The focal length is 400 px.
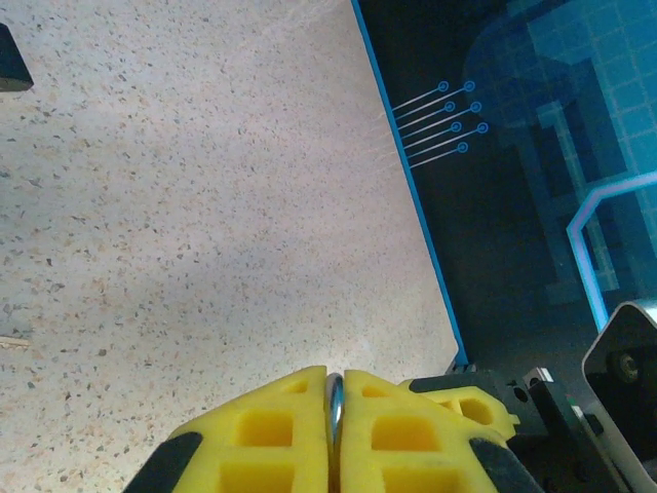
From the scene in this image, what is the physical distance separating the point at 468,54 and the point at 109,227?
2.110ft

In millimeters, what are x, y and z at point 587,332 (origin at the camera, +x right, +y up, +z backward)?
(402, -134, -614)

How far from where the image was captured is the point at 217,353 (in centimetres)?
24.4

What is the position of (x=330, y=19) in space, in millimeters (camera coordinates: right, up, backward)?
(2, 323, -565)

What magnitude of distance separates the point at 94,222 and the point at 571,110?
0.650 m

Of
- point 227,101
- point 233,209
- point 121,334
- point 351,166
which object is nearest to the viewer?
point 121,334

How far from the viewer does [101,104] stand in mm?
223

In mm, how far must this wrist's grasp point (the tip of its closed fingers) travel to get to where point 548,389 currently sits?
107

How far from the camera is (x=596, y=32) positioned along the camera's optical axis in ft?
1.865

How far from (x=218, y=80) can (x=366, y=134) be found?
0.939 feet

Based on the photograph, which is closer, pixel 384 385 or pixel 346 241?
pixel 384 385

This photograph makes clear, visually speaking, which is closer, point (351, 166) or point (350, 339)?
point (350, 339)

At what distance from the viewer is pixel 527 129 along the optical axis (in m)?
0.626

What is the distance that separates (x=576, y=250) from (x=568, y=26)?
1.092ft

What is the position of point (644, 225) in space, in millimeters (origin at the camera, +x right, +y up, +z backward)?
(451, 29, -565)

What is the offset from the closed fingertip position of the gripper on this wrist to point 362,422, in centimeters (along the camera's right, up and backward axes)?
(0.5, 0.4, 2.6)

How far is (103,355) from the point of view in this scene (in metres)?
0.188

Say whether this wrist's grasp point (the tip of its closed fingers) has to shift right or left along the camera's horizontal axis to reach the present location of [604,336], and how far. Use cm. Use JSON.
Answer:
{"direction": "right", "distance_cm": 8.7}

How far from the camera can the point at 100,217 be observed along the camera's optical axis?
0.673 ft

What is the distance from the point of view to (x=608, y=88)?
569 mm

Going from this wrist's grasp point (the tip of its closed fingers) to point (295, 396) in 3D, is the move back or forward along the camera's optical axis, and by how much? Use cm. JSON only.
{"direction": "back", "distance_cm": 1.7}

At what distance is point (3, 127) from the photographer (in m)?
0.178

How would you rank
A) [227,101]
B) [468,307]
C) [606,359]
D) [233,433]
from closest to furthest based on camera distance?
[233,433], [606,359], [227,101], [468,307]

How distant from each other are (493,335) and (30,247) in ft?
2.207

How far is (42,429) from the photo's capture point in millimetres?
161

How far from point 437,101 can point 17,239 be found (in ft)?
2.158

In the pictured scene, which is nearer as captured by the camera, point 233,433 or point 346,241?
point 233,433
